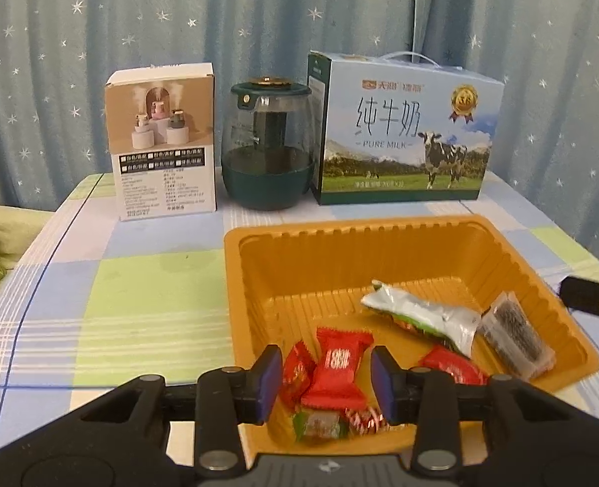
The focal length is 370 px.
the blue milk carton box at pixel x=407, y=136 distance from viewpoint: 19.1 inches
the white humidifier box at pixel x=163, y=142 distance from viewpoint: 16.8 inches
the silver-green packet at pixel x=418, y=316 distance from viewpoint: 12.0 inches
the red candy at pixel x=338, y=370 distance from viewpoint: 10.2 inches
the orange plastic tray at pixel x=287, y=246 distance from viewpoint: 13.0 inches
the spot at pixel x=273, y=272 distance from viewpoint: 13.3 inches
